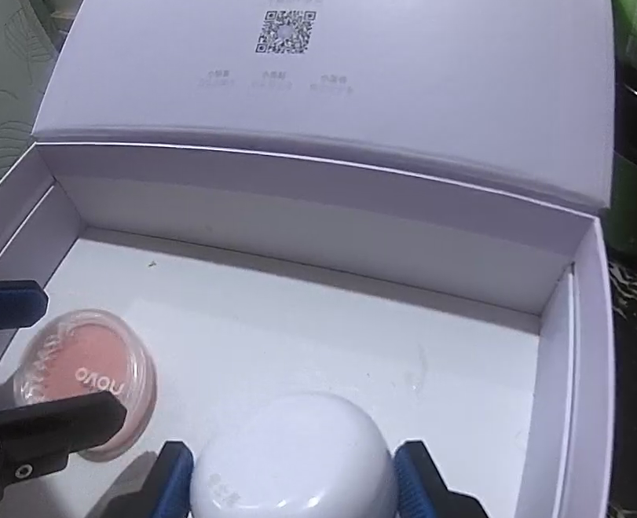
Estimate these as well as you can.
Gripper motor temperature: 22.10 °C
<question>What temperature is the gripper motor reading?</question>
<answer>The gripper motor reads 22.10 °C.</answer>
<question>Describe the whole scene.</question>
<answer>An open pale lilac box with a white interior fills most of the view, and its raised lid has a QR code printed on it. A round, clear-lidded container with something pink in it sits at the left, partly hidden by a dark gripper part. At the bottom, a smooth white rounded object is between two blue-padded gripper fingers.</answer>
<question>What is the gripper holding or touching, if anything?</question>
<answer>A rounded, glossy white object</answer>
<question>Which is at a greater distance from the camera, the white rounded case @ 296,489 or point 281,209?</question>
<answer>Point 281,209.</answer>
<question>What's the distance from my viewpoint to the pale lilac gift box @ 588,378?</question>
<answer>Around 0.109 metres.</answer>
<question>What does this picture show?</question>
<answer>A gripper with a rounded white object between its fingers over an open pale lilac box that also has a round pink container in it.</answer>
